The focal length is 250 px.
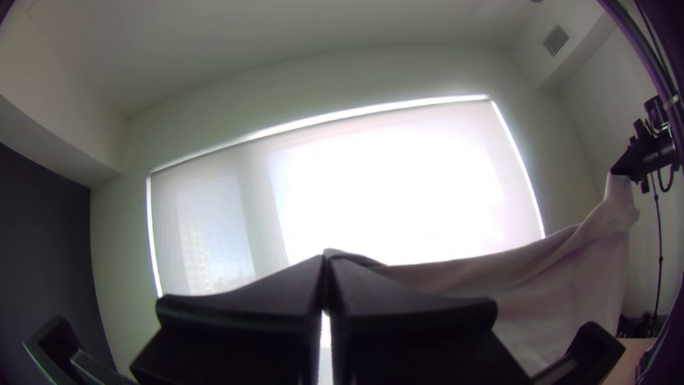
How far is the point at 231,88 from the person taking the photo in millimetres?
1132

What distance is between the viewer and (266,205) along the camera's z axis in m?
0.972

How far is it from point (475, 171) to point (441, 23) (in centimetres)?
85.4

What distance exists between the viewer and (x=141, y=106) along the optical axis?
1121 millimetres

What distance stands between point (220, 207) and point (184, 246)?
0.834 feet

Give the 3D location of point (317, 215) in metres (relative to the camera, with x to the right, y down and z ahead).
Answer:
(-0.029, 0.072, 0.955)

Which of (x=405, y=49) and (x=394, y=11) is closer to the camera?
(x=394, y=11)

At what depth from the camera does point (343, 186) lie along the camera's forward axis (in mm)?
977

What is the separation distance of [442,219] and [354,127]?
540mm

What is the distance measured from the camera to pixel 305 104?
1.075m

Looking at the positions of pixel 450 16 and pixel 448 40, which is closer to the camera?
pixel 450 16

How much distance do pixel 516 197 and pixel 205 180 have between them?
1.486 meters

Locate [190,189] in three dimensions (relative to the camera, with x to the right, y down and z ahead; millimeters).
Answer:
(-615, -36, 1009)

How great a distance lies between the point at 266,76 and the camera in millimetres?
1133

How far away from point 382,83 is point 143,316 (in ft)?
5.572

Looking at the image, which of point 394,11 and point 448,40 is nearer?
point 394,11

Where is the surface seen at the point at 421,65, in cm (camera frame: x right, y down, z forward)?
(51.4, -70.2, 110.1)

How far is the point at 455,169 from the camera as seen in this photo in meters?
0.977

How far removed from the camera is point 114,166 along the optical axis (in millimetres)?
1033

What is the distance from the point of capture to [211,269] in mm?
923

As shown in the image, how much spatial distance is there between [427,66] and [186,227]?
56.49 inches
